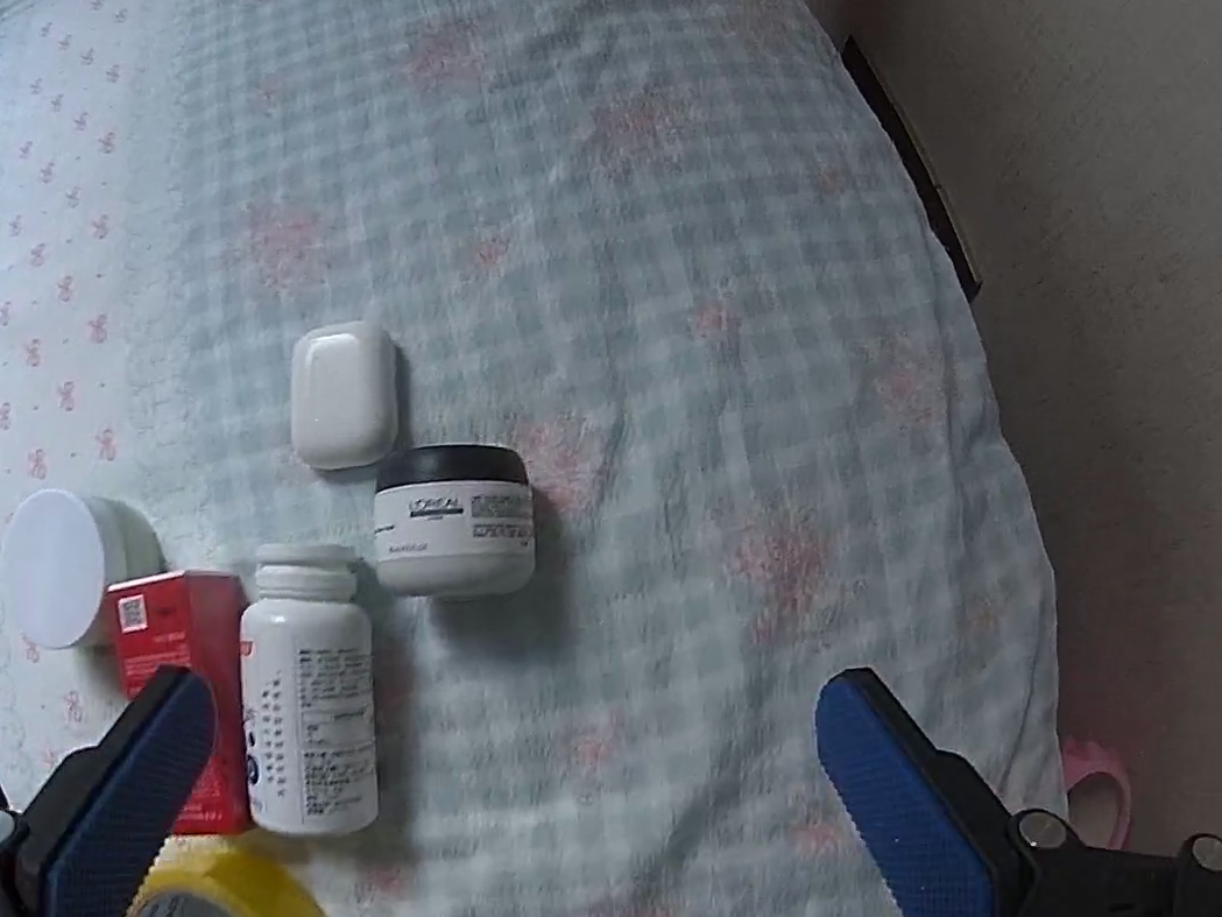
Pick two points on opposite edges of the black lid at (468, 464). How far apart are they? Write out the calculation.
Physical size: about 4.8 cm
Edge pixels: (377, 469), (522, 462)
Size in the image = sqrt((522 - 377)^2 + (469 - 462)^2) = 145 px
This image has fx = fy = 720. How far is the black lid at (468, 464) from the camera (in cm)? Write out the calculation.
Depth = focal length * physical size / size in the image = 720 * 4.8 / 145 = 23.8 cm
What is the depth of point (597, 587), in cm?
25.3
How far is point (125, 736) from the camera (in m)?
0.09
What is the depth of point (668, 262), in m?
0.27
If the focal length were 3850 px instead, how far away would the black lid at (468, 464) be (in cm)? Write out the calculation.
Depth = focal length * physical size / size in the image = 3850 * 4.8 / 145 = 127.4 cm
